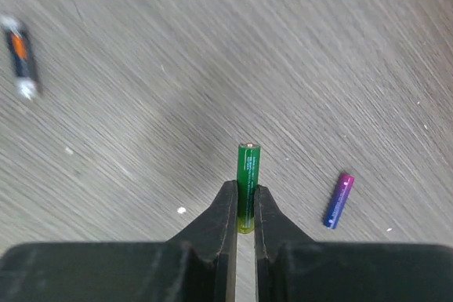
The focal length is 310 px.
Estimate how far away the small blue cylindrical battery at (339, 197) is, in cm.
23.2
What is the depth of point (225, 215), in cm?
10.0
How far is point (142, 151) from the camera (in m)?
0.200
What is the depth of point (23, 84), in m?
0.171
